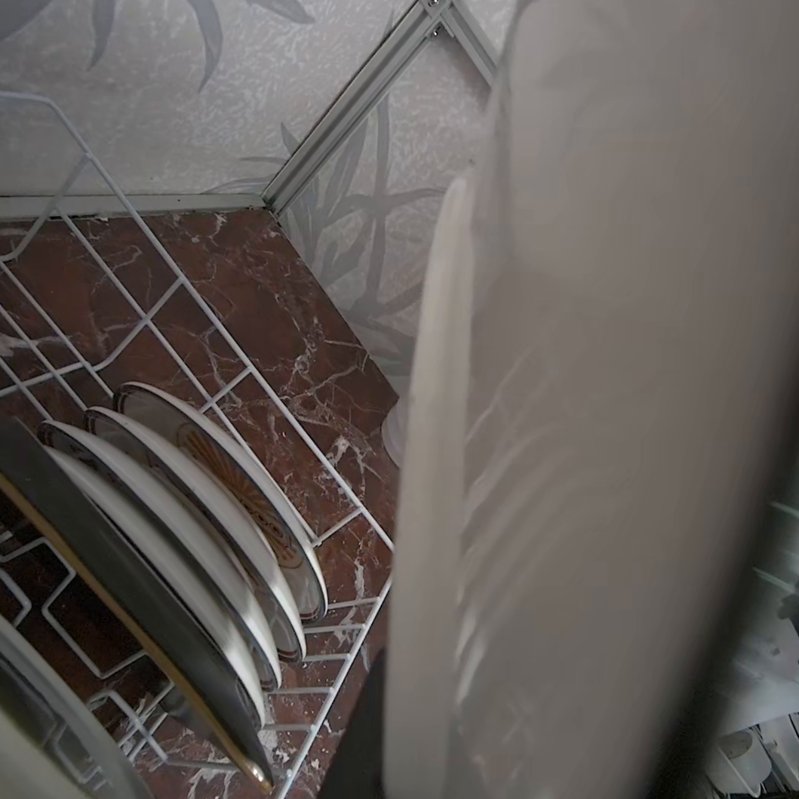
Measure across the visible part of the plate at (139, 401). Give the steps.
True span ≈ 16.0 cm
Opposite edges: (140, 383), (325, 590)
Span in the image = sqrt((325 - 140)^2 + (590 - 383)^2) = 278 px
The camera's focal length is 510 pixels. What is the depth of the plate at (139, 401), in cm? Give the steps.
Depth = focal length * true span / span in the image = 510 * 16.0 / 278 = 29.4 cm
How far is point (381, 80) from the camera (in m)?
0.716
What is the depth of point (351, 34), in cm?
63.6
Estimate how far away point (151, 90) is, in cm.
50.1
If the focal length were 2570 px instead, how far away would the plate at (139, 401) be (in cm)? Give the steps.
Depth = focal length * true span / span in the image = 2570 * 16.0 / 278 = 147.9 cm
